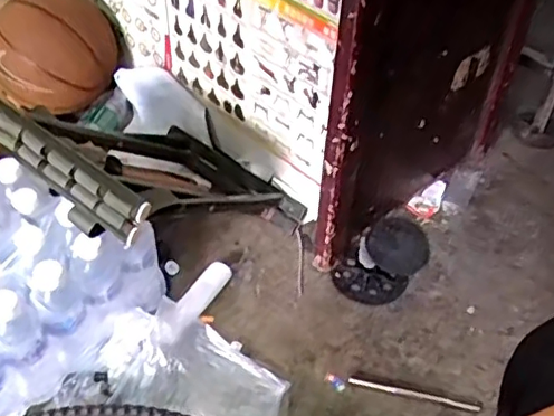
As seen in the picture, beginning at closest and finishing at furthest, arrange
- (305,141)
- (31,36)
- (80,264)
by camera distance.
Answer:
(80,264) < (305,141) < (31,36)

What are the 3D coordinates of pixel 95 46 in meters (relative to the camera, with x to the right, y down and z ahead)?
(-0.324, -0.288, 1.171)

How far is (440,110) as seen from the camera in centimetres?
104.5

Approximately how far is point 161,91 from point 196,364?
519 mm

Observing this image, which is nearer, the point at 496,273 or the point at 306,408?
the point at 306,408

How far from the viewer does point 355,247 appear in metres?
1.091

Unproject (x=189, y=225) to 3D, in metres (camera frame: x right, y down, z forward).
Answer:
(-0.141, 0.028, 1.061)

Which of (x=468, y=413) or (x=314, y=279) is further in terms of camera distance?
(x=314, y=279)

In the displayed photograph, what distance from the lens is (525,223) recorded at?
1183 mm

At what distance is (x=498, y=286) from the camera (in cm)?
106.5

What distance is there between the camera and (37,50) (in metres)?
1.130

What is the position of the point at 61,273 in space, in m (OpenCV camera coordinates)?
(-0.257, 0.078, 0.785)

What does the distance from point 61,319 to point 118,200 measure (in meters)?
0.181

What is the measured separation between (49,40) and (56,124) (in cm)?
30.7

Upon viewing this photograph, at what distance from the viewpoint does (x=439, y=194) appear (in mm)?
1192

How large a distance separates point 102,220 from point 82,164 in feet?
0.234

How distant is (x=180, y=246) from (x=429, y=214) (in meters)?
0.435

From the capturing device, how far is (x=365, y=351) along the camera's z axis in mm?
964

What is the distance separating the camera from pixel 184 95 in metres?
1.169

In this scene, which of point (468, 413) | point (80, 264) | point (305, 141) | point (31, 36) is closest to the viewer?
point (80, 264)

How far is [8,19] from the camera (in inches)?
44.21

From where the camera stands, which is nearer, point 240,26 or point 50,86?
point 240,26

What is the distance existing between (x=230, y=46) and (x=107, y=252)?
14.87 inches
